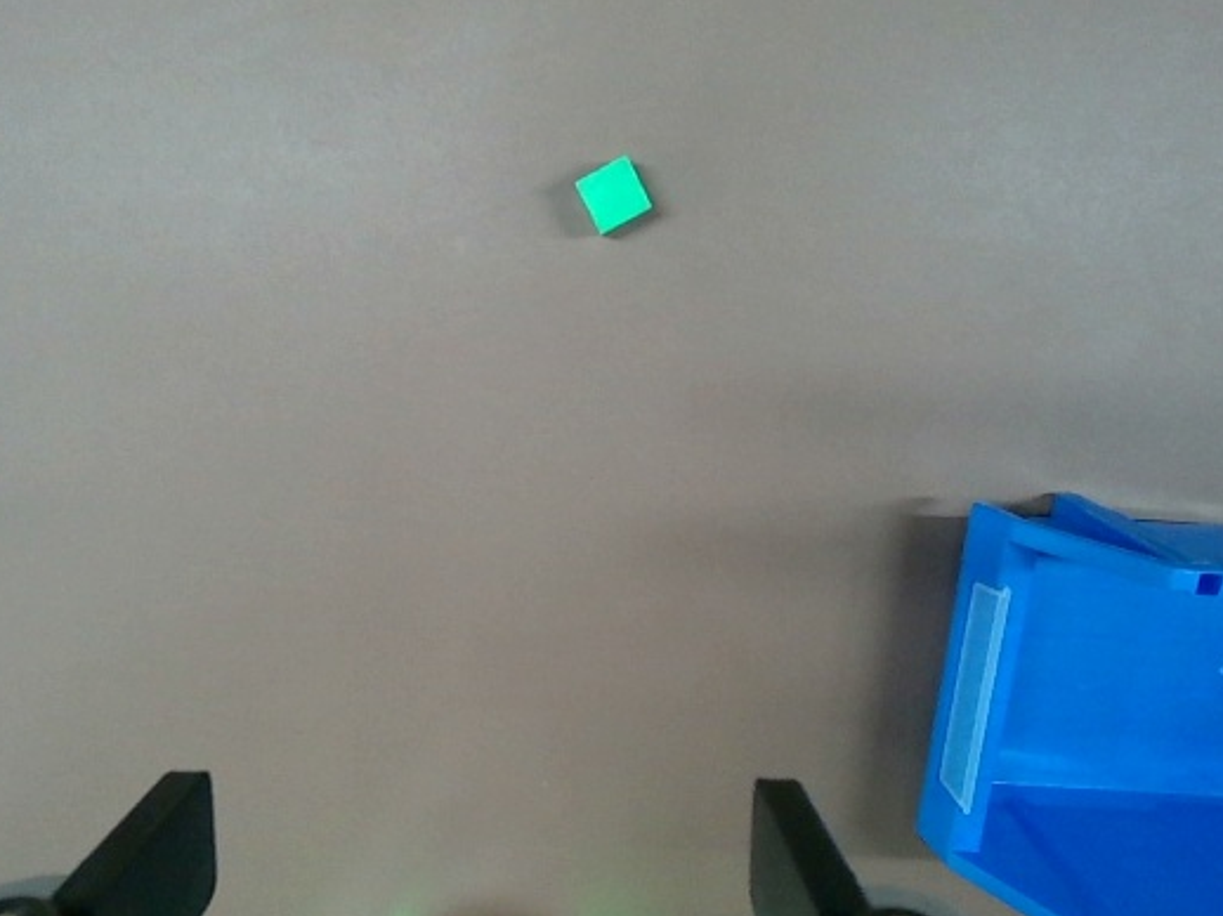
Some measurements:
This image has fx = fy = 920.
required jaw opening for the green cube near x=615, y=197 - 3.6 cm
